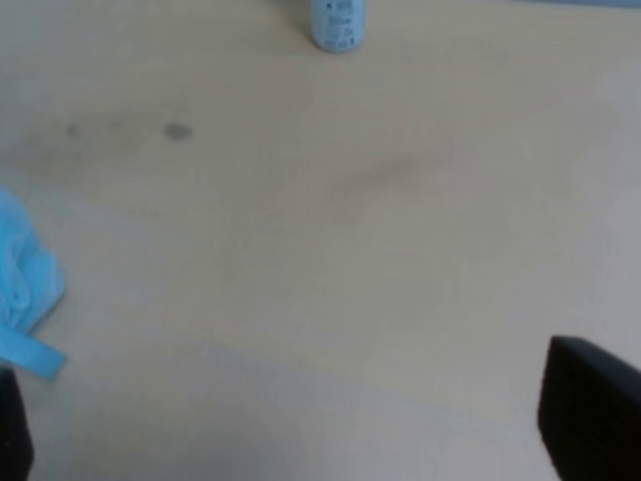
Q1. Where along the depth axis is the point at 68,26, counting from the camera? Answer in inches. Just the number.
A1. 23.6

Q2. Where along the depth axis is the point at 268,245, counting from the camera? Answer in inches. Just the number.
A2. 17.5

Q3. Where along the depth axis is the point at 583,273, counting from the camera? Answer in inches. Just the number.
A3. 16.6

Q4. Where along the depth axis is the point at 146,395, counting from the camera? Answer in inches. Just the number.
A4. 15.0

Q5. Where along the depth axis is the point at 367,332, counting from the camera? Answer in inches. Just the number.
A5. 15.8

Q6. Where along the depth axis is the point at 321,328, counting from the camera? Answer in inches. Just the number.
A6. 15.9

